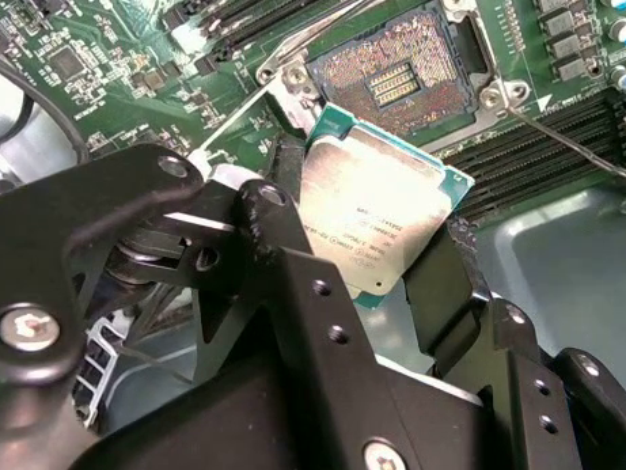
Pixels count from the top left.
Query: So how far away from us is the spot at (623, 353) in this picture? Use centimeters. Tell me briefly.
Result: From the lens, the spot at (623, 353) is about 19.0 cm away.
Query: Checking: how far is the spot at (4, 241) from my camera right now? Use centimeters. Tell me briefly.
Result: Along the camera's viewing axis, the spot at (4, 241) is 7.1 cm out.
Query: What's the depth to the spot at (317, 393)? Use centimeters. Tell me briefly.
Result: In camera coordinates, the spot at (317, 393) has a depth of 6.9 cm.
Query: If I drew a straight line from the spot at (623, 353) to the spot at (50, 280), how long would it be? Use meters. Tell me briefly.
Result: Taking depth into account, the spot at (623, 353) and the spot at (50, 280) are 0.193 m apart.
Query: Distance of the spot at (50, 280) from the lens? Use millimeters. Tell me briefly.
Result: The distance from the camera to the spot at (50, 280) is 69 mm.
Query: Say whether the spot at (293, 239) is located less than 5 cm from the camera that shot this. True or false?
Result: false
